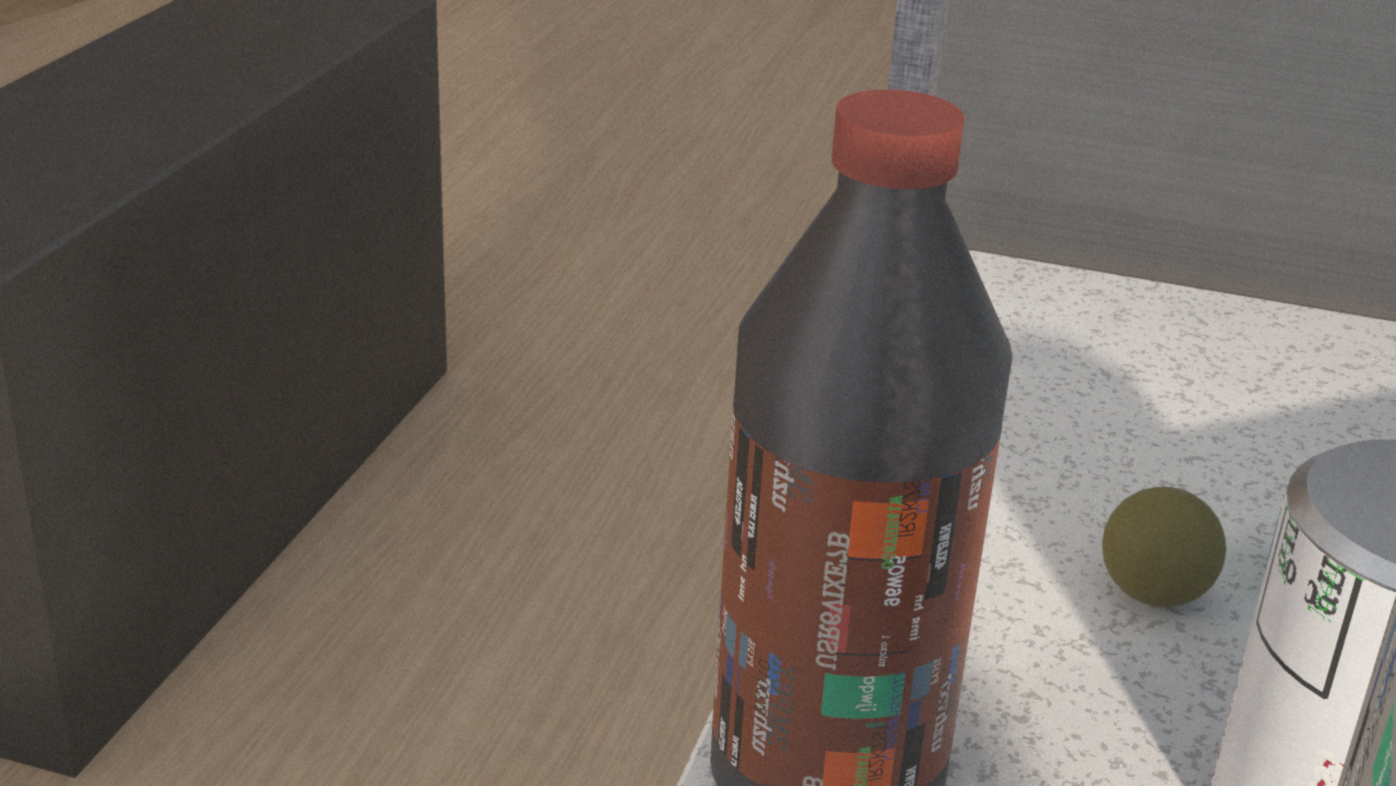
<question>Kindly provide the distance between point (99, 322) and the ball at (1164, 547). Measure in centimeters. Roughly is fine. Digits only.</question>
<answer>108</answer>
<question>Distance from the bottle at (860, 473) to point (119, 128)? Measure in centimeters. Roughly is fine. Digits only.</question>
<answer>130</answer>
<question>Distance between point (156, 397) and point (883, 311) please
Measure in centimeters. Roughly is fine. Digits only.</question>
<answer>124</answer>
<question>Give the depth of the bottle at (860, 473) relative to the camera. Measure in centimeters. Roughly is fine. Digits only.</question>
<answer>41</answer>
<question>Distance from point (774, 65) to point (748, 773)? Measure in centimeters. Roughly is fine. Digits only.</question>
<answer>285</answer>
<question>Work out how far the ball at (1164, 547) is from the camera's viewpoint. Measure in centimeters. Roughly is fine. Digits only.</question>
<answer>56</answer>
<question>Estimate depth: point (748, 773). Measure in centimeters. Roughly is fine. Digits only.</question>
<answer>48</answer>
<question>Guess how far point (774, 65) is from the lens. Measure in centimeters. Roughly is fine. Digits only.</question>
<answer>324</answer>
